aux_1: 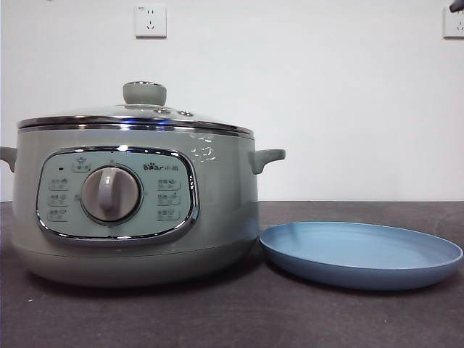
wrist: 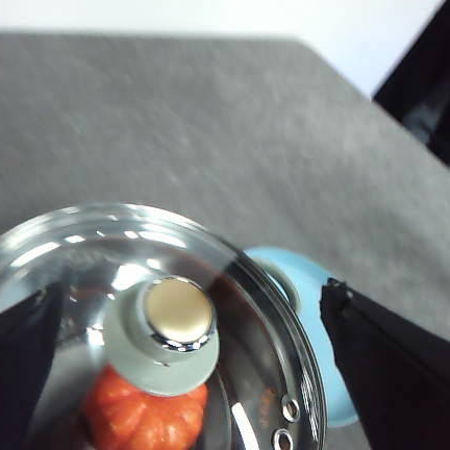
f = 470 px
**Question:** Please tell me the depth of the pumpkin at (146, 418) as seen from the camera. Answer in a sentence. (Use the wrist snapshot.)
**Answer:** The camera sees the pumpkin at (146, 418) at a depth of 0.282 m.

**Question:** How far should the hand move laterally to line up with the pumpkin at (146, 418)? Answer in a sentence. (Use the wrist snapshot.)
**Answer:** Seen from the wrist camera, the pumpkin at (146, 418) is offset from the fingertips by 0.028 m to the left.

